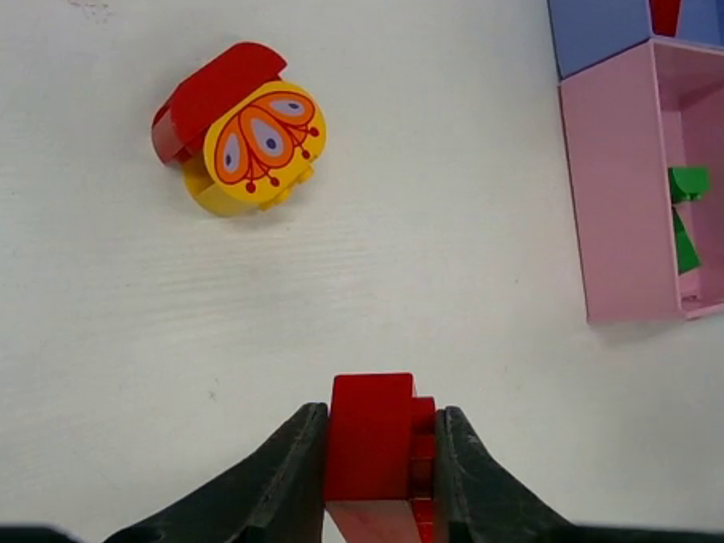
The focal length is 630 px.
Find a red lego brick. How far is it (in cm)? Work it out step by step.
Position in the image: (248, 64)
Opposite edges: (155, 150), (266, 46)
Apparent size = √((266 - 155)² + (150 - 46)²) = 152 px
Real size ≈ 6.4 cm
Depth = focal length · real size / apparent size = 630 · 6.4 / 152 = 26.5 cm
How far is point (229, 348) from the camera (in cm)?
28.5
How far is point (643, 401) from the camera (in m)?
0.466
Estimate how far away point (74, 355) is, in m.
0.249
